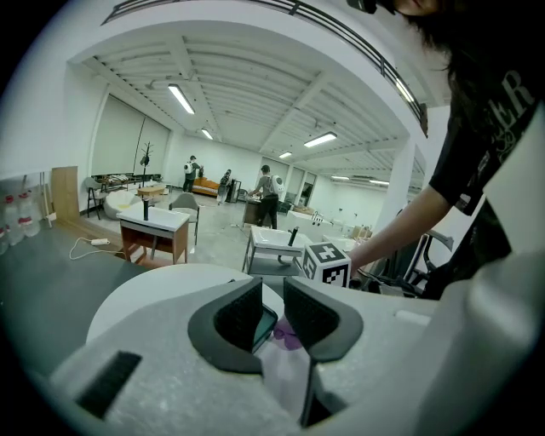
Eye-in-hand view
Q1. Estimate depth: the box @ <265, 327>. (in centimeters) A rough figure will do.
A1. 20 cm.

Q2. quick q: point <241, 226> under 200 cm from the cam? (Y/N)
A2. N.

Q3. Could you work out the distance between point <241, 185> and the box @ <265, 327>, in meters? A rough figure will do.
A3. 4.81 m.

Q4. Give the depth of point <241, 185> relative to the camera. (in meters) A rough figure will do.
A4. 4.68 m.

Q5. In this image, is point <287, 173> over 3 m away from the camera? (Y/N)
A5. Y.

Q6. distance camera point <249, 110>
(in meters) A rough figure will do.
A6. 2.50 m.

